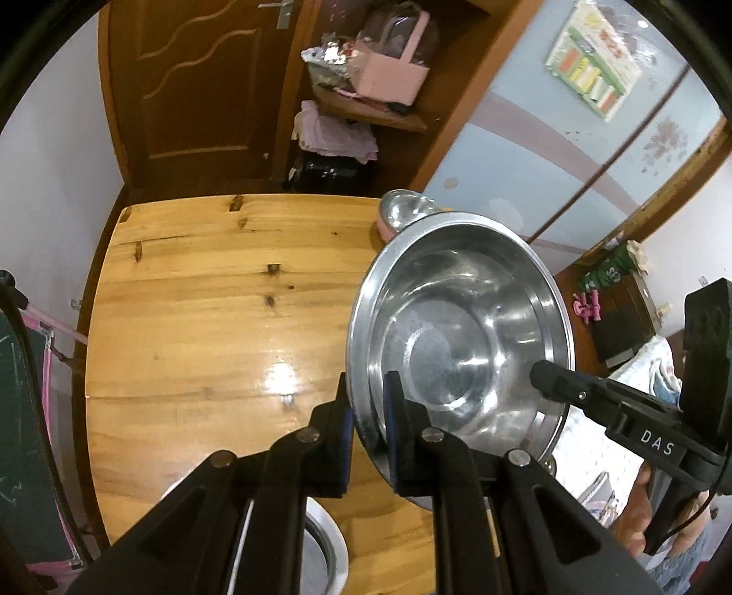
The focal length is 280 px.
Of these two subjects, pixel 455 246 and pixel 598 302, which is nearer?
pixel 455 246

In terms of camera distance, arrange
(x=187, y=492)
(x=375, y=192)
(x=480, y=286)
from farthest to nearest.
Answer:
(x=375, y=192) > (x=480, y=286) > (x=187, y=492)

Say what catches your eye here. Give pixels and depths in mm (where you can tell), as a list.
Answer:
- large steel basin [462,339]: 171 mm
- wooden table [220,321]: 326 mm
- brown door [201,87]

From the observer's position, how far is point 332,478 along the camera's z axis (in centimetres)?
6.7

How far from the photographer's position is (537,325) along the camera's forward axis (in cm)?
16.2

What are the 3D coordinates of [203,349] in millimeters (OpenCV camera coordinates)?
(-197, 48, 305)

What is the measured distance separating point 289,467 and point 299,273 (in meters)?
0.343

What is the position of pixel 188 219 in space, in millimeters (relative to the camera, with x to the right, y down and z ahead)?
(-279, -145, 370)

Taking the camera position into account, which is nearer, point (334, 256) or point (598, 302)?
point (334, 256)

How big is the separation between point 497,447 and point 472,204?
3.138 ft

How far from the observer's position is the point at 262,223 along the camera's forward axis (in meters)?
0.407

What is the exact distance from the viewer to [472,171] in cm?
76.2

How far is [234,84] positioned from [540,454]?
138.8 centimetres

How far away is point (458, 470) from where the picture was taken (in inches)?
2.47

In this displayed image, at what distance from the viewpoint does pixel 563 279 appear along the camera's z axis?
1.821m

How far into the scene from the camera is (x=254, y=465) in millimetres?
71

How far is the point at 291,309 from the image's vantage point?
1.188 feet

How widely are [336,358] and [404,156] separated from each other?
0.703 m
